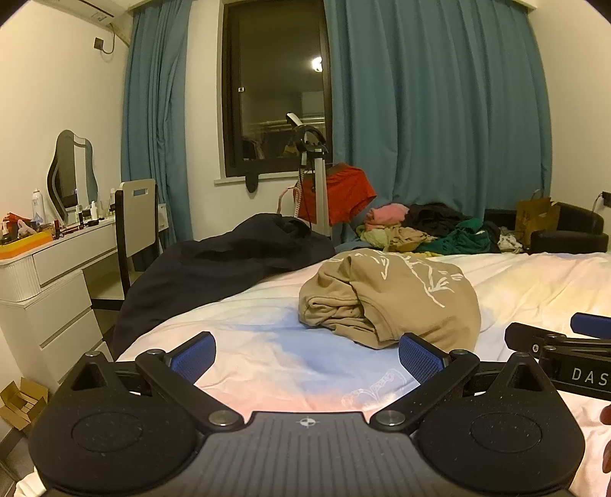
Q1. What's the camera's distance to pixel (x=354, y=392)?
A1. about 317 millimeters

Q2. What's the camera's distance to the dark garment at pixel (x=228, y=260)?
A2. about 583 millimeters

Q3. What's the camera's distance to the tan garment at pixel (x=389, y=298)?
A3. about 425 millimeters

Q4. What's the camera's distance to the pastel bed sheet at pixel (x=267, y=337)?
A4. about 429 millimeters

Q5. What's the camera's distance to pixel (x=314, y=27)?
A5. about 1452 millimeters

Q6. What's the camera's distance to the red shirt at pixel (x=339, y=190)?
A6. about 1322 millimeters

